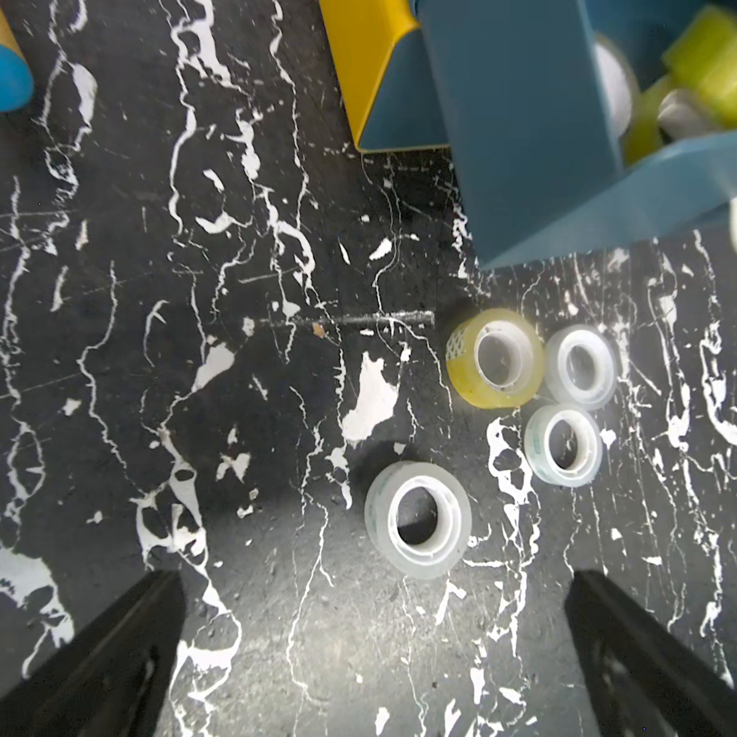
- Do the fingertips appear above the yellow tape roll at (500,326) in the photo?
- no
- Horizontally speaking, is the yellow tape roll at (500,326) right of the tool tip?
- yes
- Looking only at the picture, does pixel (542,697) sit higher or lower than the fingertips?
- lower
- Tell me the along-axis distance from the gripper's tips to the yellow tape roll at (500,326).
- 13.8 cm
